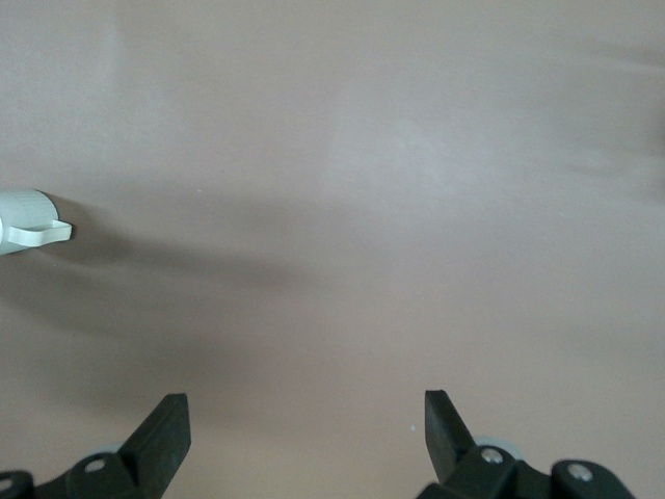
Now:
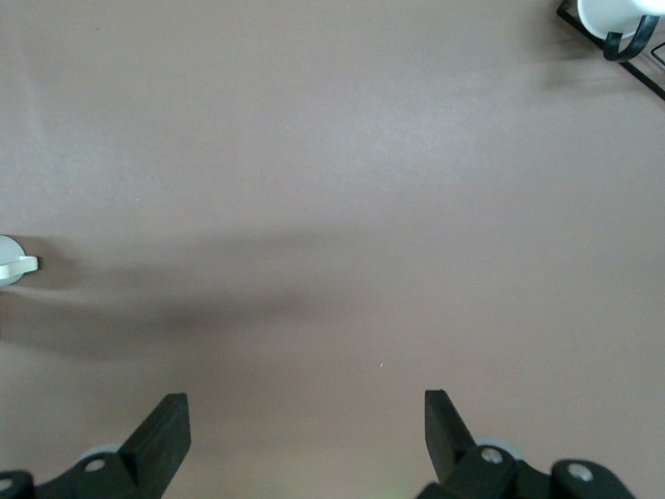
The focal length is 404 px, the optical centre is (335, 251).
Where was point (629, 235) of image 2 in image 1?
out of view
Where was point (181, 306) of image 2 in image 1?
[215, 315]
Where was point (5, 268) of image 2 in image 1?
[39, 235]
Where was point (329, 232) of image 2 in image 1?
[398, 278]
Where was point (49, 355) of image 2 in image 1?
[55, 331]
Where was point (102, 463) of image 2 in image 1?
on the gripper
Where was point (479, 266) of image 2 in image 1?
[542, 351]
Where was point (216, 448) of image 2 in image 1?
[211, 471]
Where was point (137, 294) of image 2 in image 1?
[171, 291]
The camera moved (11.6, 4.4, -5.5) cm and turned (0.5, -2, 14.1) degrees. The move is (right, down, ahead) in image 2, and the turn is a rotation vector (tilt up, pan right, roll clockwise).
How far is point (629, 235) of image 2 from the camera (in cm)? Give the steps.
Same point in image 1: out of view, so can't triangulate
Depth by eye ≈ 57.6 cm
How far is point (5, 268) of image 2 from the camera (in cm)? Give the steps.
Same point in image 1: (39, 235)
Lens distortion: small
With the camera's turn undone = (39, 235) rotated by (-0.5, 2, -14.1) degrees = (65, 308)
Parallax in x = 65 - 5 = 60 px
Pixels from centre = 65 - 335 = -270 px
Depth = (focal length · move right - pixels from centre · move ahead) / parallax = (404 · 11.6 - (-270) · (-5.5)) / 60 = (4686.4 - 1485) / 60 = 3201.4 / 60 = 53.4 cm
